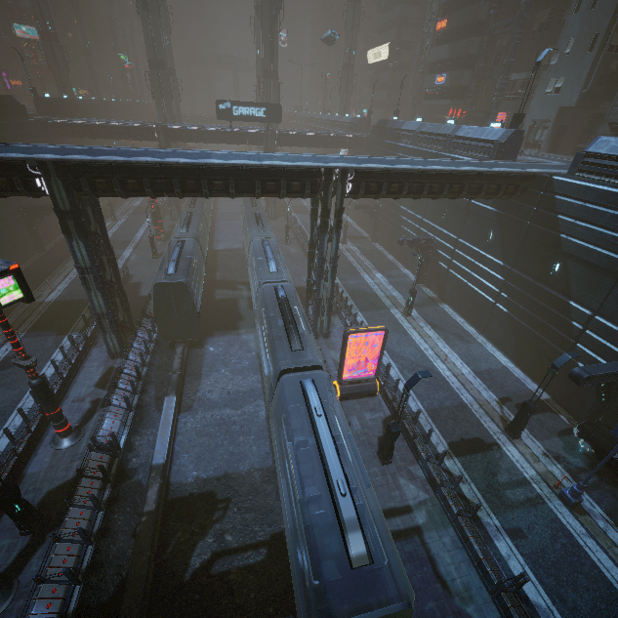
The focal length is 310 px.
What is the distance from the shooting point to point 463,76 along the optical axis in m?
37.6

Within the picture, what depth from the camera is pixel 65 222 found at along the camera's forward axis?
616 inches

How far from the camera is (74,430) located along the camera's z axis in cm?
1562

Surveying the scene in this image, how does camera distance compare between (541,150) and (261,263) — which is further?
(541,150)

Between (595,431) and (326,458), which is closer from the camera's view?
(326,458)

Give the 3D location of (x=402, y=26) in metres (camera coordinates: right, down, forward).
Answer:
(16.54, -49.75, 55.09)

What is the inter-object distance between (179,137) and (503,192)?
3755 cm

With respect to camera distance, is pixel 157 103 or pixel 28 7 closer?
pixel 157 103

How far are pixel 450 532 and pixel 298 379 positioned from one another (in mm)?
8861

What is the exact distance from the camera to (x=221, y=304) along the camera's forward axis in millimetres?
28875

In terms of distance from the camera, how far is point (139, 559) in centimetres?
1184

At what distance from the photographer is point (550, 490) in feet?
48.0

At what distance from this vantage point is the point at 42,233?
115 ft

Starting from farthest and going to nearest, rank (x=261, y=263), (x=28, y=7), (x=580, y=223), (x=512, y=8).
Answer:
(x=28, y=7), (x=512, y=8), (x=261, y=263), (x=580, y=223)

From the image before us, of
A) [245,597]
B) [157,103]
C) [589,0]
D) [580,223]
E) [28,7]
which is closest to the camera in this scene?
[245,597]

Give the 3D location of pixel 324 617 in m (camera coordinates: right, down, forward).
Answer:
(0.48, 9.32, 9.43)

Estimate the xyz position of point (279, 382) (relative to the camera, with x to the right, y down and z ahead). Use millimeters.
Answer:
(-1257, 3148, 13452)

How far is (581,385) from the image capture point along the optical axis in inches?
571

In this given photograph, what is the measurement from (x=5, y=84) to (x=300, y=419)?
78.1 m

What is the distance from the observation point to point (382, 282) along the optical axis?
32052 mm

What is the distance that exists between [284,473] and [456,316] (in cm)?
2070

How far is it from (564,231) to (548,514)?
1477 cm

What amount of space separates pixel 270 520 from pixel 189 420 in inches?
287
